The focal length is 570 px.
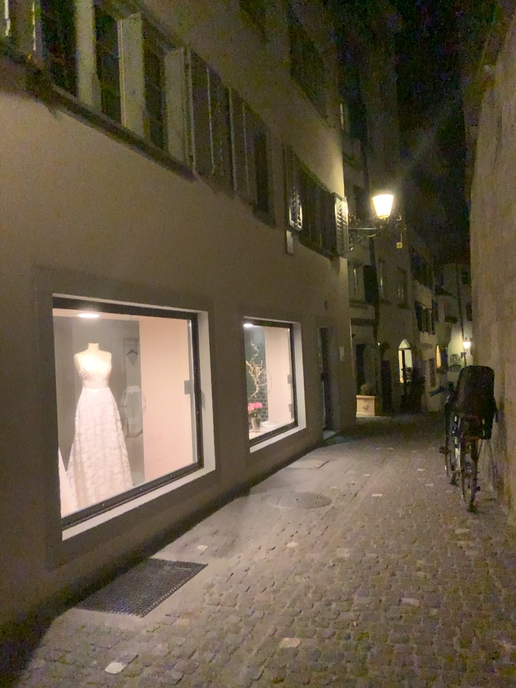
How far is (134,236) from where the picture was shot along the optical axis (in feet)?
16.2

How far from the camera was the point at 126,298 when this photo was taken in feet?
15.5

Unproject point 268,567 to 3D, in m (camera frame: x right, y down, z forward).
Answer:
(0.08, 1.64, 4.07)

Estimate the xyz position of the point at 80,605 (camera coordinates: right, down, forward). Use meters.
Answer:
(-1.13, 1.72, 3.66)

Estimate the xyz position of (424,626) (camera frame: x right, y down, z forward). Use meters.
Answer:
(0.90, 1.56, 3.07)

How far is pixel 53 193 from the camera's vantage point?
13.0 ft

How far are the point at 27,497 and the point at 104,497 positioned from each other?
1113 millimetres

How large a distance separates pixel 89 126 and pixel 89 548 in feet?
10.4

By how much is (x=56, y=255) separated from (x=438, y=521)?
12.3ft

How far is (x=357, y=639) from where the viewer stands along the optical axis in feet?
9.86

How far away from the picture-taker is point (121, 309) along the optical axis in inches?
187

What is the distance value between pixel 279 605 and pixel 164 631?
0.70 metres

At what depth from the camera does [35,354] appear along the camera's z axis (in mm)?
3676

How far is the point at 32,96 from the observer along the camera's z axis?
3.83m

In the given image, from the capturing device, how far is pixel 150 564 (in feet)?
14.1

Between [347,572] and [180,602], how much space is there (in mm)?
1127

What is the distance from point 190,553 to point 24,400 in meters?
1.80

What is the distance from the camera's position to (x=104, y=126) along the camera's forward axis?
15.1 ft
